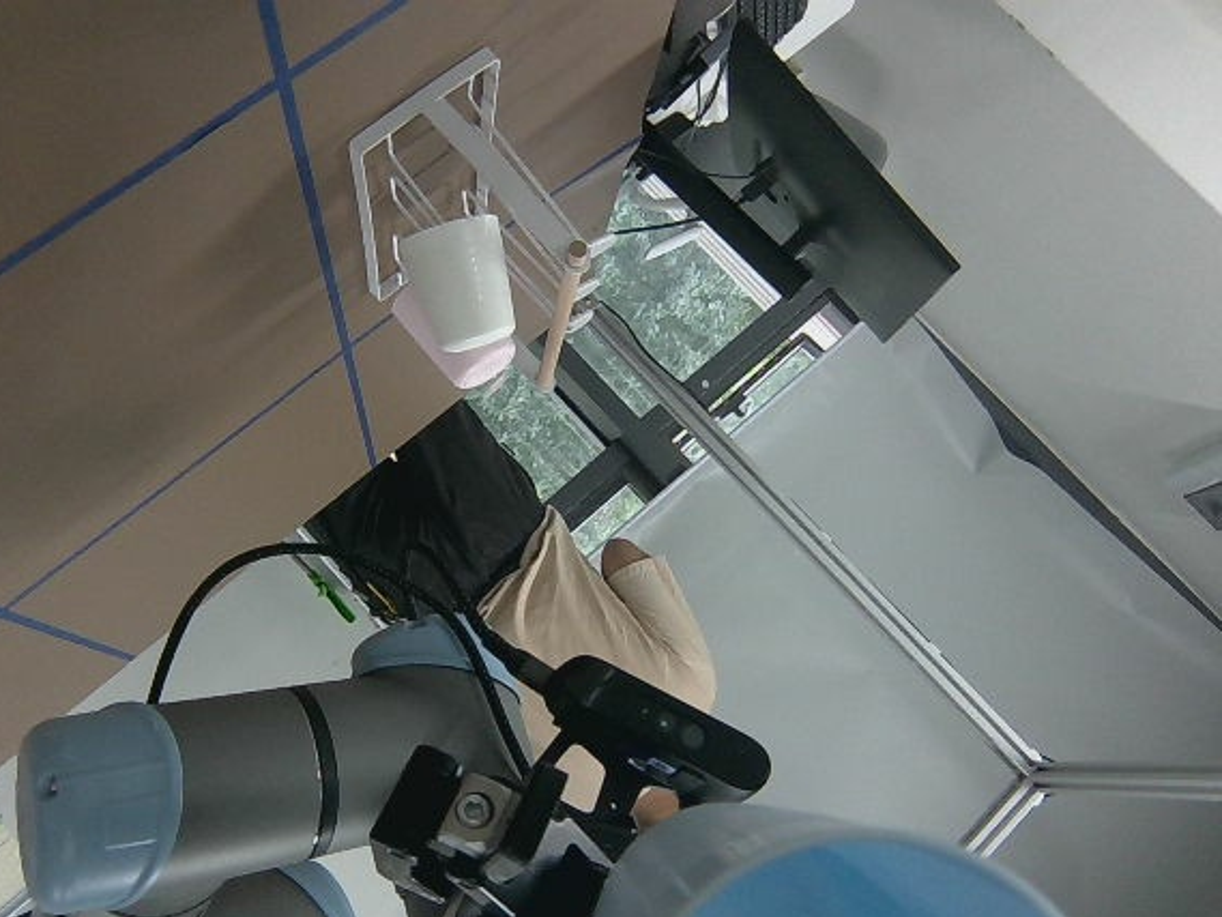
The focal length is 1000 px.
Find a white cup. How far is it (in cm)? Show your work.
Location: (456, 258)
Edge pixels: (446, 224), (473, 348)
Size in pixels = √((473 - 446)² + (348 - 224)²) = 127 px
True size ≈ 8.6 cm
Depth = focal length × true size / size in pixels = 1000 × 8.6 / 127 = 67.7 cm
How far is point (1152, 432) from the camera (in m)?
2.541
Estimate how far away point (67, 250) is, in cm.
57.7
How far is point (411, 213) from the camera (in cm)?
84.2
